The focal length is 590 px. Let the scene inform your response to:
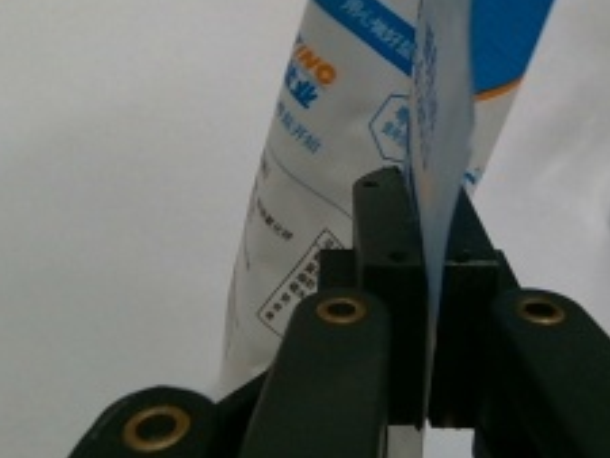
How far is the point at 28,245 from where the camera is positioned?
22.1 centimetres

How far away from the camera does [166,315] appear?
0.709ft

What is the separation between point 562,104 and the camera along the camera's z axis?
319mm

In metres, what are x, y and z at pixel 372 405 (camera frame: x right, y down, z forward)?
(0.007, 0.018, 0.059)

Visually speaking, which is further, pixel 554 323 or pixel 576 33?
pixel 576 33

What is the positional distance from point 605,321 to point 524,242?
0.048 m

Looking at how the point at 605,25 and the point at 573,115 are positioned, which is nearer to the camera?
the point at 573,115

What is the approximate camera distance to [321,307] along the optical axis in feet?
0.248

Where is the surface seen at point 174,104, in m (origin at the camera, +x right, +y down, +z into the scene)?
(-0.059, -0.057, 0.270)

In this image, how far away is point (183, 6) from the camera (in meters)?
0.306

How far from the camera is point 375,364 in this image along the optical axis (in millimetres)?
65

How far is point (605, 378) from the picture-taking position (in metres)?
0.060

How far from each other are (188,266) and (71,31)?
0.456ft

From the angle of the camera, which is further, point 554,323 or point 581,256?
point 581,256

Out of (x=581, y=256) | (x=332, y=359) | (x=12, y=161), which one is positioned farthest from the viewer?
(x=581, y=256)

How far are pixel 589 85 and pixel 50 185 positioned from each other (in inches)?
11.56

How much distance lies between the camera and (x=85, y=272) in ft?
0.720

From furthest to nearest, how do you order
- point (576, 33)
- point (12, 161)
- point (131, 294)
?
point (576, 33) → point (12, 161) → point (131, 294)

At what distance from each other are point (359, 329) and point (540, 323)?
2.2 centimetres

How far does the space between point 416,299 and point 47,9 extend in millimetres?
276

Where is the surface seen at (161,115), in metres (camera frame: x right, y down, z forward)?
(-0.064, -0.051, 0.265)

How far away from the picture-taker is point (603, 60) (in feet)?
1.146
